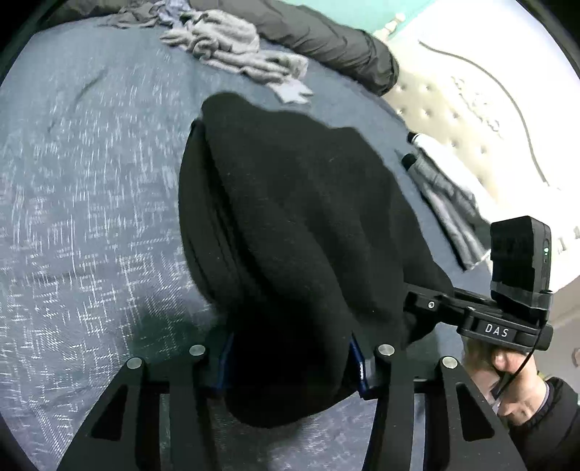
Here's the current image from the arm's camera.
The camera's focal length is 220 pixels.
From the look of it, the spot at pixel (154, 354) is 106 millimetres from the camera.
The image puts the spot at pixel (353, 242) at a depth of 120 millimetres.
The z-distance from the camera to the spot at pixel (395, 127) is 752 millimetres.
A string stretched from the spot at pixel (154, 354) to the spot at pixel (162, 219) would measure 94 millimetres.
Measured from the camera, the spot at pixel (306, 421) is 132 millimetres away.
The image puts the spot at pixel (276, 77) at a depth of 353 millimetres.
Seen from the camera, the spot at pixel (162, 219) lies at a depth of 143 millimetres.
